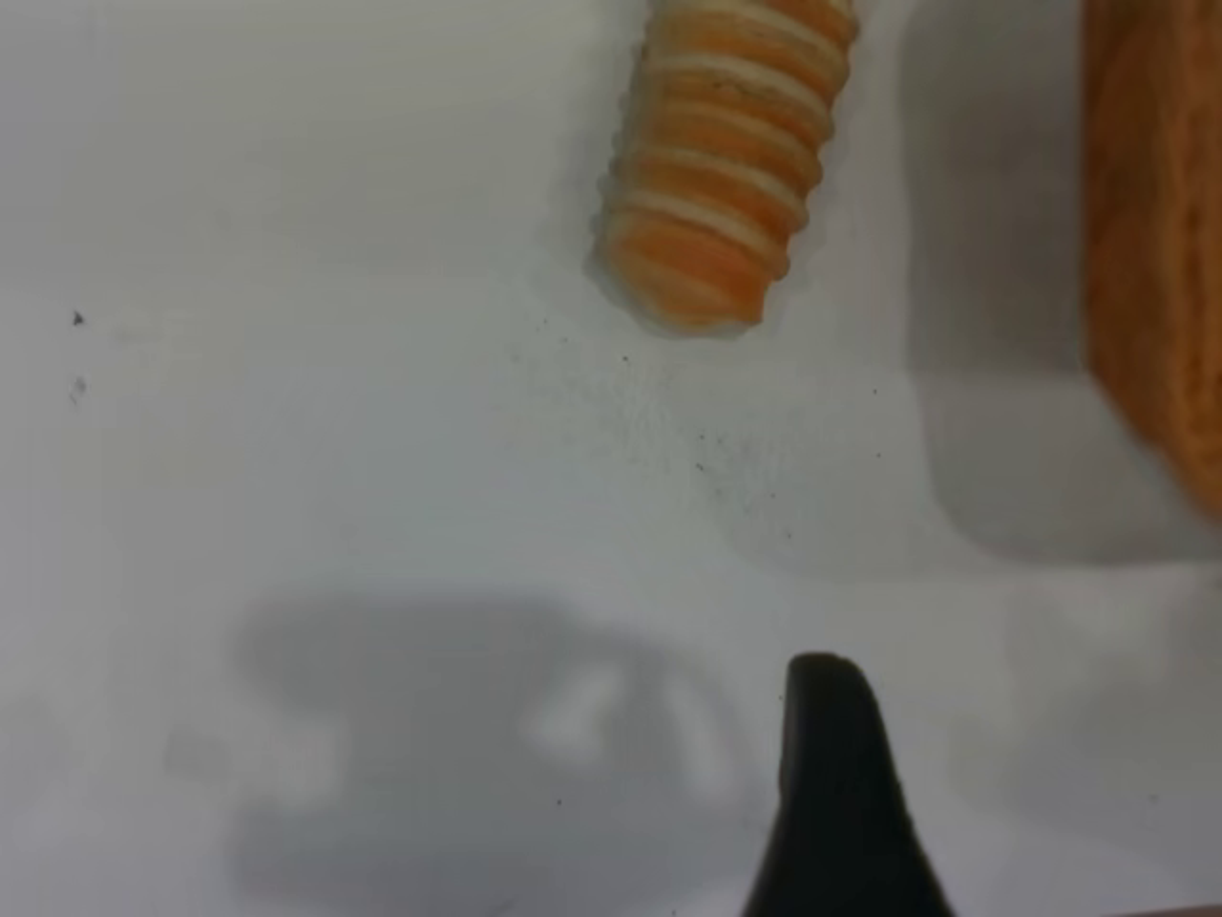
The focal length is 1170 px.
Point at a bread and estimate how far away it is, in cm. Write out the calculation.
Location: (726, 155)
Endpoints: (623, 129), (820, 178)
Apparent span = sqrt((820 - 623)^2 + (178 - 129)^2) = 203 px
Real span: about 5.5 cm
Depth = focal length * real span / apparent span = 1170 * 5.5 / 203 = 31.7 cm
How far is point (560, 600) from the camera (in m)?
0.334
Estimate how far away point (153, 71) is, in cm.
34.4
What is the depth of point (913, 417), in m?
0.362
